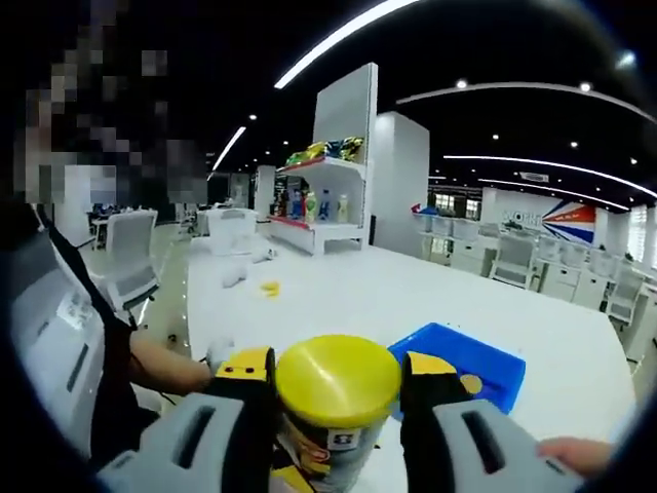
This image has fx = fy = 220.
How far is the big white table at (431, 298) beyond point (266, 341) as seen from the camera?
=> 27 centimetres
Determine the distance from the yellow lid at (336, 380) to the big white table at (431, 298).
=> 71 centimetres
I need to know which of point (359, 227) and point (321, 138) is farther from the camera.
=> Point (321, 138)
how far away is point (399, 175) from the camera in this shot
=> 292 centimetres
